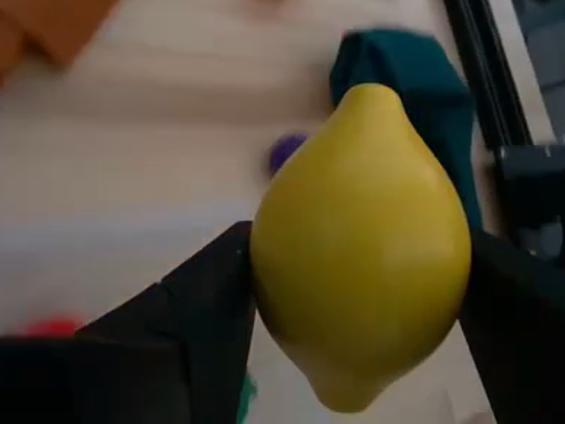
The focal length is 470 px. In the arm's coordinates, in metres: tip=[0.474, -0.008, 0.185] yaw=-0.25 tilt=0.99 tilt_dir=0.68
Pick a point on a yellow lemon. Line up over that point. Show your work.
Yellow lemon: pixel (360, 243)
Spot straight below the gripper: (352, 249)
Error right in the picture ≈ -0.022 m
Error up in the picture ≈ -0.006 m
Picture right, in the arm's axes = (cos(yaw), sin(yaw)) = (cos(-0.25), sin(-0.25)) = (0.969, -0.247)
Picture up, in the arm's axes = (-sin(yaw), cos(yaw)) = (0.247, 0.969)
Move = error right · picture right + error up · picture up = -0.022 · (0.969, -0.247) + (-0.006) · (0.247, 0.969) = (-0.023, 0.000) m
Goal = tip + move = (0.474, -0.008) + (-0.023, 0.000) = (0.451, -0.008) m
Length of the move = √((-0.023)² + 0.000²) = 0.023 m
Lined up to begin with (within 0.02 m)? 0.023 ≥ 0.02, so no
